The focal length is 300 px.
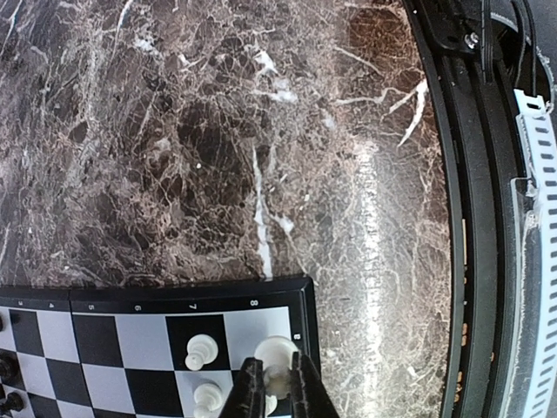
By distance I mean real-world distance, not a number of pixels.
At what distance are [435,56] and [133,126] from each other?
0.216 m

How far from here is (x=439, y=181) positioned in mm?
165

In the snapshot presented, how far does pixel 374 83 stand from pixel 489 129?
92 millimetres

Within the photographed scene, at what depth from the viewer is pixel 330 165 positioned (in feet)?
0.549

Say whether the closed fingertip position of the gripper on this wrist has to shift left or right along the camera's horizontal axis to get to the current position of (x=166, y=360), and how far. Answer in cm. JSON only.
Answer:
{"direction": "left", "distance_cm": 5.9}

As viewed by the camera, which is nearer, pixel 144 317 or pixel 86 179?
pixel 144 317

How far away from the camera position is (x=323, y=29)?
178 mm

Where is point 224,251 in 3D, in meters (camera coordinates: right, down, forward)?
(-0.025, 0.023, 0.163)

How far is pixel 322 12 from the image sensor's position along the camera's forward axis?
0.179m

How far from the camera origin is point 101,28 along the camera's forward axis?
0.182 m

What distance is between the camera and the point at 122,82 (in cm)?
17.6

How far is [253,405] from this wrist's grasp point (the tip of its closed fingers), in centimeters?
2.9

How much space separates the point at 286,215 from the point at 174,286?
7.6 cm

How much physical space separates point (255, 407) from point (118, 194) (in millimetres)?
149

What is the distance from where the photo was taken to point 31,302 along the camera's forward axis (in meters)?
0.144

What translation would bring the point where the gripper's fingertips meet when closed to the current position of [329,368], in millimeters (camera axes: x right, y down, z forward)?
(31, 38, 62)

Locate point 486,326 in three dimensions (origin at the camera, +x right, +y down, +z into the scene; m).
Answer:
(0.145, 0.078, 0.154)

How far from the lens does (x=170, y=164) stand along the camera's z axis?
0.554ft

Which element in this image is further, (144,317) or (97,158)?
(97,158)

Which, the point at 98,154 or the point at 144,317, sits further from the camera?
the point at 98,154

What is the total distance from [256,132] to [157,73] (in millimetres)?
82

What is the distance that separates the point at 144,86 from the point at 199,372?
6.99 inches

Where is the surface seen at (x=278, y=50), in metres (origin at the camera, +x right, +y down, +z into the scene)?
(0.005, -0.104, 0.176)

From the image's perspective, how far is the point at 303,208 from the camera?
0.165 m

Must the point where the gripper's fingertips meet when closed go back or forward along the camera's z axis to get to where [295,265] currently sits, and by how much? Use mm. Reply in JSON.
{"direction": "forward", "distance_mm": 69}
